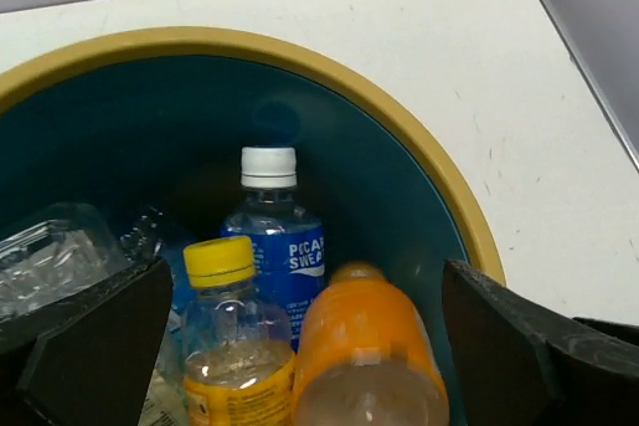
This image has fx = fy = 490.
Looking at the image, is the orange-banded bottle at (236, 333) situated on the gripper's left or right?
Left.

How far forward of the tool tip is the blue label at (288, 258), along the tool axis (cm)? Round it.
6 cm.

L/R offset to the orange label at (233, 417) from the tips (cm)? Round it.
Left 3 cm.

To grab the blue label at (288, 258), do I steer left or right?
Left.

